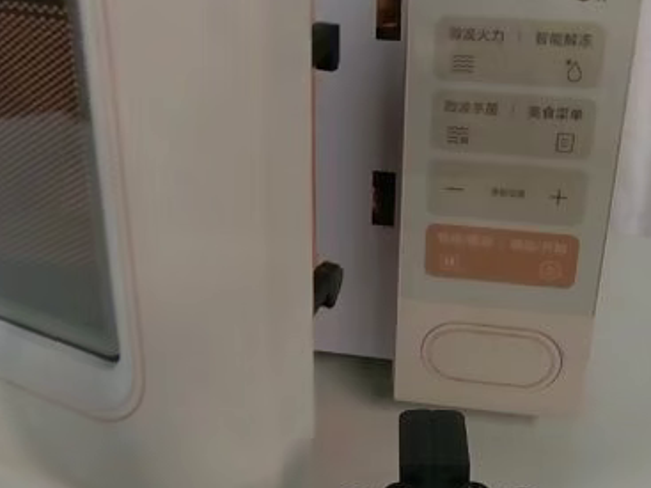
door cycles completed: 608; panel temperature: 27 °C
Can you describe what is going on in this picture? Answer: A pale microwave is seen up close with its door swung open on the left. Its control panel on the right has rows of Chinese labels and icons, including one orange row. A black part, likely of the gripper, shows at the bottom edge.
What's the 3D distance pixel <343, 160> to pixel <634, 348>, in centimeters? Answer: 19.9
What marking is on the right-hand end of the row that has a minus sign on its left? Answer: There is a plus sign at the right-hand end of that row.
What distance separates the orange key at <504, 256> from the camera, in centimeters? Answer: 26.7
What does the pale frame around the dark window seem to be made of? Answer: It seems to be made of smooth plastic.
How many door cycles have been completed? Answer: 608 door cycles have been completed.
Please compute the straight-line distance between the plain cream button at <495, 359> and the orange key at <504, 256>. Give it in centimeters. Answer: 4.8
